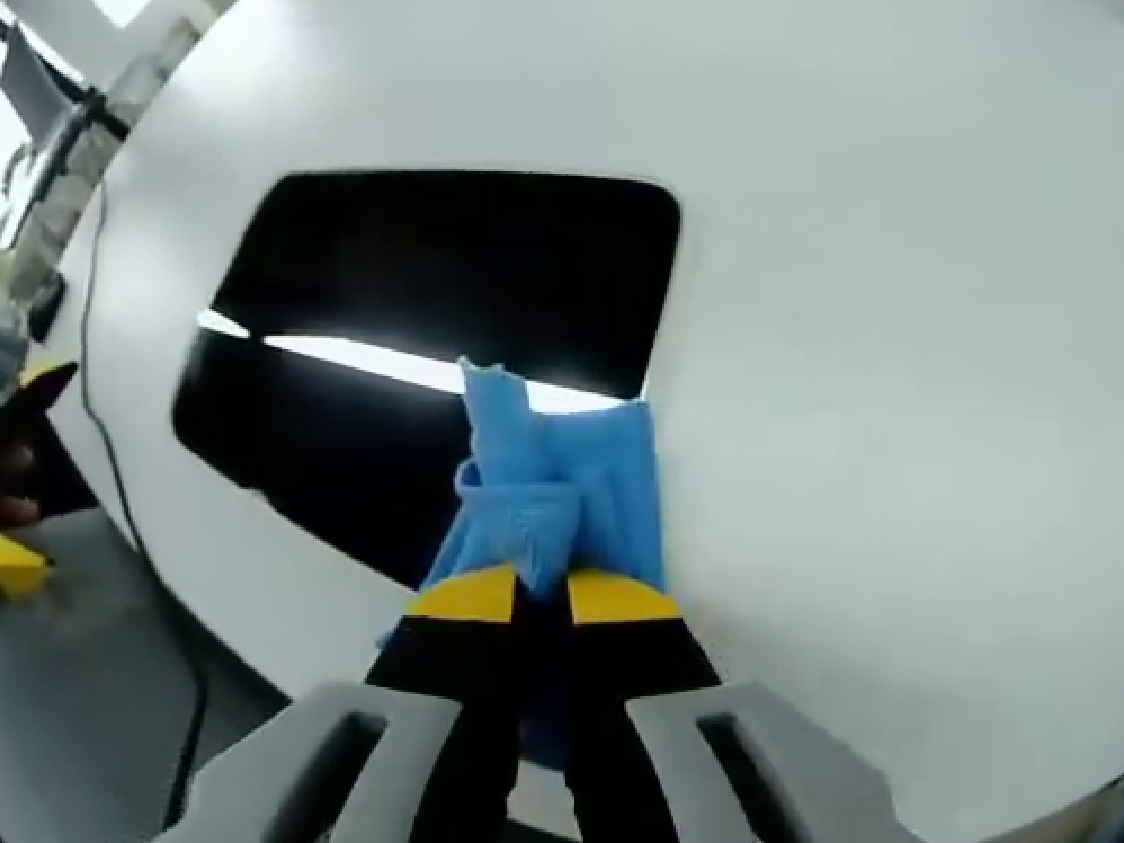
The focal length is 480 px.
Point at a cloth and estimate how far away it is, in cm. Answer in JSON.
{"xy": [555, 490], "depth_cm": 10.6}
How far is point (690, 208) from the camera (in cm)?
16.0
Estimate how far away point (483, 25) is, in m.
0.246
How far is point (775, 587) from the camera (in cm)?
11.3
